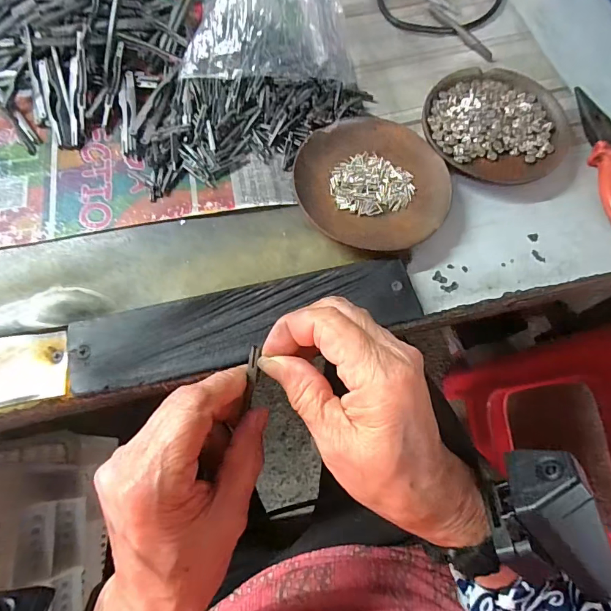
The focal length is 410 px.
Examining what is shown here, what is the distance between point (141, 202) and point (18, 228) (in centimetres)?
8.9

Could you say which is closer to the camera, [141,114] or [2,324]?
[2,324]

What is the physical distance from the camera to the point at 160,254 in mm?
294

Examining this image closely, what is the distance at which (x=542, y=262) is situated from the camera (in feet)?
0.99

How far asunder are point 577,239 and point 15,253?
1.352 feet

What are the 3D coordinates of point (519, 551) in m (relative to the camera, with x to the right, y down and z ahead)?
(0.094, 0.108, 0.180)

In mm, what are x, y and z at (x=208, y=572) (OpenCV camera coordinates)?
(-43, 119, 183)

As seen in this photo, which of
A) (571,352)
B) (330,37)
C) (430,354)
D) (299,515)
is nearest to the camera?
(330,37)

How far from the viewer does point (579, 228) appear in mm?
312

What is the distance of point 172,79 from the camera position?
0.34 m

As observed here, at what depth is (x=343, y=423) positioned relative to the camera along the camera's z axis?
0.613 feet

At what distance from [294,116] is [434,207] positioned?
132mm

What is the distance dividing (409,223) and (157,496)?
0.23 m

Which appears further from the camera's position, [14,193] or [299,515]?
[299,515]

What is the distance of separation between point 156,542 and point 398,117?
34.1cm

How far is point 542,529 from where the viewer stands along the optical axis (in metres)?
0.17

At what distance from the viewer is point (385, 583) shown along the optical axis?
29.0 cm

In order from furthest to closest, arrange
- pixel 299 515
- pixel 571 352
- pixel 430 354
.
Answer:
pixel 430 354 → pixel 571 352 → pixel 299 515

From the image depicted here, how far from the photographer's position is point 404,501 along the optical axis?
182 millimetres

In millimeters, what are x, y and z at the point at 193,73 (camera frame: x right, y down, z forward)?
(-91, -188, 331)

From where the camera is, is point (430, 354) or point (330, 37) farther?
point (430, 354)

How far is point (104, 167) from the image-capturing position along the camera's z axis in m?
0.32

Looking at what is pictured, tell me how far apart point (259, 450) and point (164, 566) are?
6.4cm
